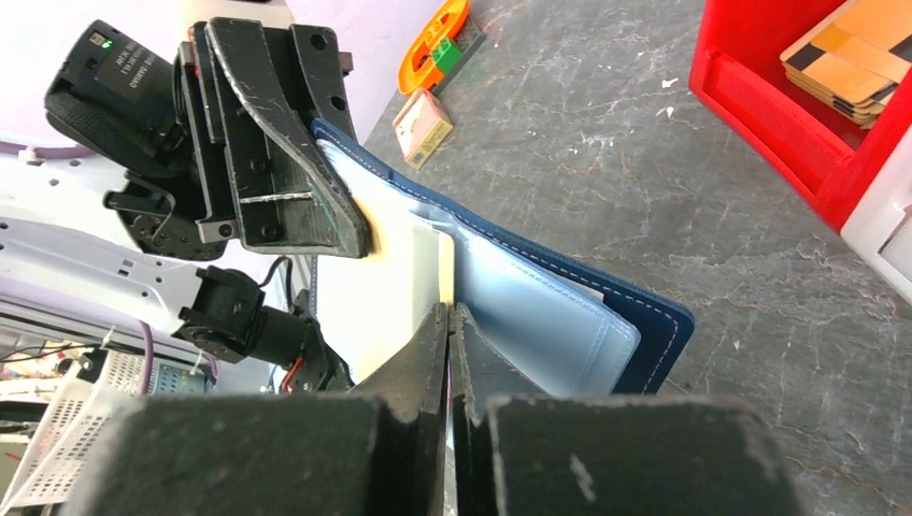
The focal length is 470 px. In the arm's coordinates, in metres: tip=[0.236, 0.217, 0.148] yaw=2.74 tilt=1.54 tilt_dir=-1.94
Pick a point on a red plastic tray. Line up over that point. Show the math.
Red plastic tray: at (827, 155)
Going straight down, the gripper lands at: (657, 412)
Error right in the picture ≈ 0.108 m
Error up in the picture ≈ 0.060 m
Picture right, in the arm's axes = (cos(yaw), sin(yaw)) = (cos(2.74), sin(2.74)) = (-0.920, 0.391)
Picture up, in the arm's axes = (-sin(yaw), cos(yaw)) = (-0.391, -0.920)
Move = error right × picture right + error up × picture up = 0.108 × (-0.920, 0.391) + 0.060 × (-0.391, -0.920) = (-0.123, -0.013) m
Target = tip + move = (0.236, 0.217) + (-0.123, -0.013) = (0.113, 0.204) m
Length of the move = √((-0.123)² + (-0.013)²) = 0.124 m
Lined up before the move (within 0.02 m)? 0.124 ≥ 0.02, so no
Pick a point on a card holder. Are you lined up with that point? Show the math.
Card holder: at (644, 319)
Going straight down, the gripper lands at: (657, 412)
Error right in the picture ≈ 0.051 m, after correcting for the viewing angle (in raw pixels, the point is left of the landing spot)
Error up in the picture ≈ -0.014 m, after correcting for the viewing angle (in raw pixels, the point is above the landing spot)
Picture right, in the arm's axes = (cos(yaw), sin(yaw)) = (cos(2.74), sin(2.74)) = (-0.920, 0.391)
Picture up, in the arm's axes = (-sin(yaw), cos(yaw)) = (-0.391, -0.920)
Move = error right × picture right + error up × picture up = 0.051 × (-0.920, 0.391) + (-0.014) × (-0.391, -0.920) = (-0.041, 0.033) m
Target = tip + move = (0.236, 0.217) + (-0.041, 0.033) = (0.195, 0.250) m
Length of the move = √((-0.041)² + 0.033²) = 0.053 m
Lined up (within 0.02 m)? 0.053 ≥ 0.02, so no
